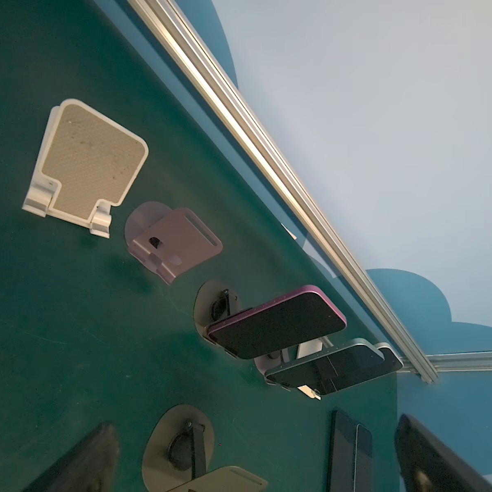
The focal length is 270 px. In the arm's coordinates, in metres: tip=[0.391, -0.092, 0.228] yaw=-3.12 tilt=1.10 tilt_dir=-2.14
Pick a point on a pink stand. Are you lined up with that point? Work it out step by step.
Pink stand: pixel (171, 240)
Where the gripper would land, going straight down: (61, 409)
Offset right in the image ≈ 0.049 m
Offset up in the image ≈ 0.142 m
Image right, in the arm's axes = (cos(yaw), sin(yaw)) = (cos(-3.12), sin(-3.12)) = (-1.000, -0.022)
Image up, in the arm's axes = (-sin(yaw), cos(yaw)) = (0.022, -1.000)
Move = offset right · image right + offset up · image up = 0.049 · (-1.000, -0.022) + 0.142 · (0.022, -1.000) = (-0.046, -0.143) m
New position = tip + move = (0.391, -0.092) + (-0.046, -0.143) = (0.345, -0.235) m
Length of the move = √((-0.046)² + (-0.143)²) = 0.150 m
Lined up (within 0.02 m)? 0.150 ≥ 0.02, so no
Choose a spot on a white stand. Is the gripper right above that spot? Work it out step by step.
White stand: pixel (88, 162)
Where the gripper would land, going straight down: (61, 409)
Offset right in the image ≈ -0.036 m, after correcting for the viewing angle (in raw pixels, the point is right of the landing spot)
Offset up in the image ≈ 0.173 m
Image right, in the arm's axes = (cos(yaw), sin(yaw)) = (cos(-3.12), sin(-3.12)) = (-1.000, -0.022)
Image up, in the arm's axes = (-sin(yaw), cos(yaw)) = (0.022, -1.000)
Move = offset right · image right + offset up · image up = -0.036 · (-1.000, -0.022) + 0.173 · (0.022, -1.000) = (0.040, -0.172) m
New position = tip + move = (0.391, -0.092) + (0.040, -0.172) = (0.431, -0.264) m
Length of the move = √(0.040² + (-0.172)²) = 0.177 m
Lined up (within 0.02 m)? 0.177 ≥ 0.02, so no
